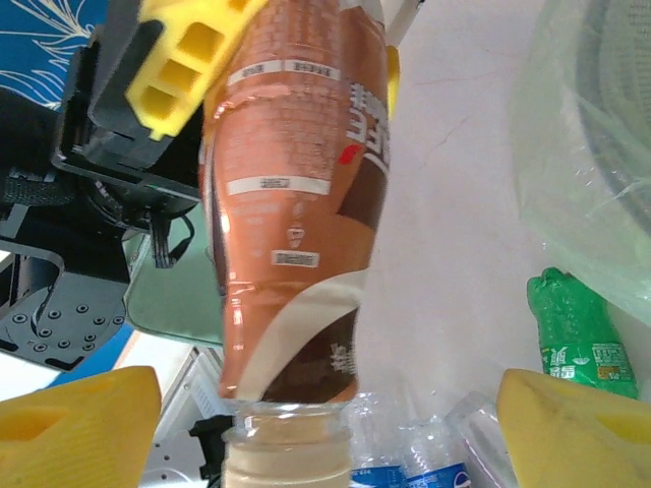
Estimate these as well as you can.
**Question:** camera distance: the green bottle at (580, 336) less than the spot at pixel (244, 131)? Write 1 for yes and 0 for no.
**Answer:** 0

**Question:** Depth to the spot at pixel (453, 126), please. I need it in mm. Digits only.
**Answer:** 542

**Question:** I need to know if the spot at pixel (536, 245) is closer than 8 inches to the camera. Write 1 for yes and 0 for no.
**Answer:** 0

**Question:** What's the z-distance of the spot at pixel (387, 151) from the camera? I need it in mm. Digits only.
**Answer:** 111

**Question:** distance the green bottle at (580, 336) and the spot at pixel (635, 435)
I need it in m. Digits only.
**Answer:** 0.289

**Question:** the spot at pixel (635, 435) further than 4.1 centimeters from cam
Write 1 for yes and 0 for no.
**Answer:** 1

